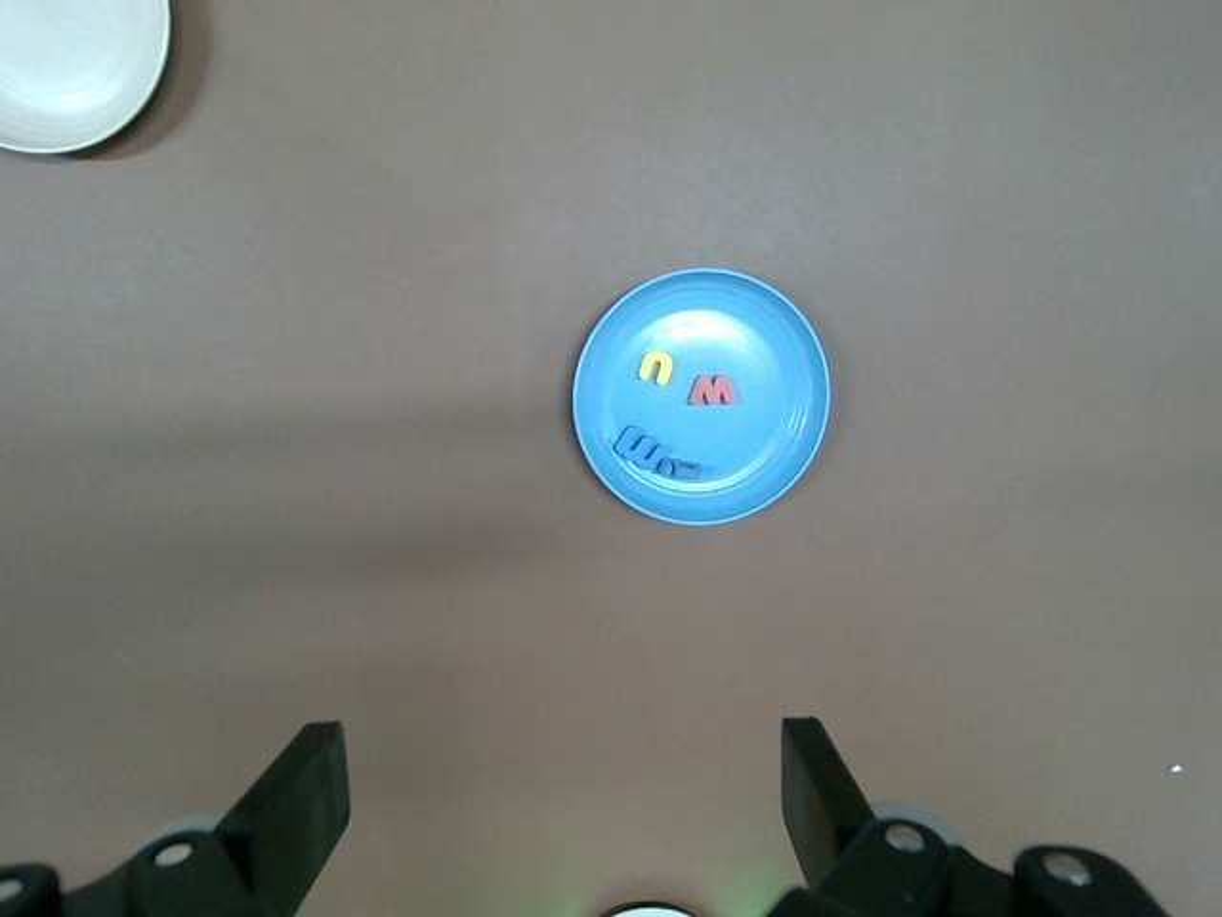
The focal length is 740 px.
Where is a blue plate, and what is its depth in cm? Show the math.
Pixel: (701, 386)
Edges: (573, 397), (829, 397)
Size in pixels = 829 - 573 = 256 px
Actual size ≈ 19.7 cm
Distance = focal length × actual size / size in pixels = 740 × 19.7 / 256 = 56.9 cm
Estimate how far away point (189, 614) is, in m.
0.615
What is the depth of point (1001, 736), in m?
0.659
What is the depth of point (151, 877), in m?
0.098
